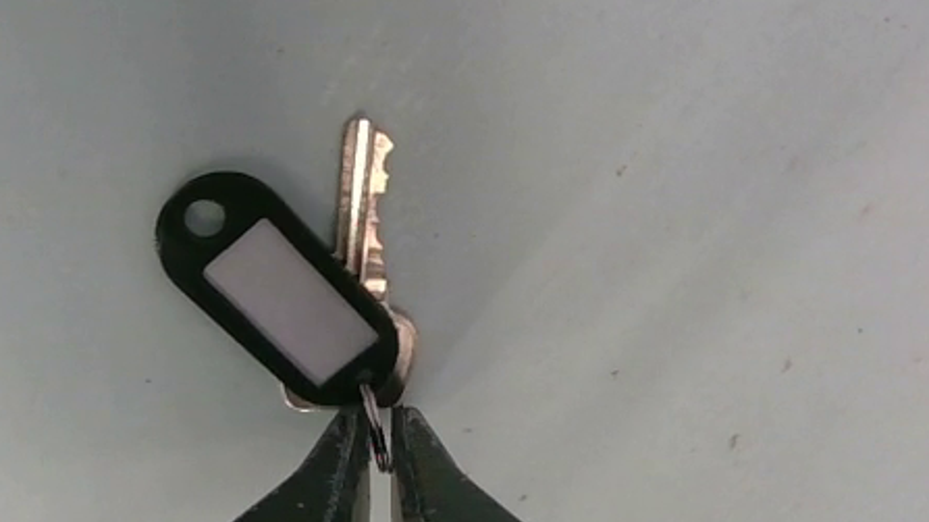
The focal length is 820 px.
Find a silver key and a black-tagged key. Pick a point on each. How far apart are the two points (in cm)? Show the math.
Silver key: pixel (364, 175), depth ≈ 13.4 cm
Black-tagged key: pixel (244, 258), depth ≈ 13.4 cm
Gap in the image plane ≈ 2.4 cm
Depth gap = 13.4 - 13.4 = 0.0 cm
Distance = sqrt(gap in the image plane^2 + depth gap^2) = sqrt(2.4^2 + 0.0^2) = 2.4 cm
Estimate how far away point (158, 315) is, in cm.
13.7
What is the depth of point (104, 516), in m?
0.155
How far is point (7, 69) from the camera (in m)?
0.114
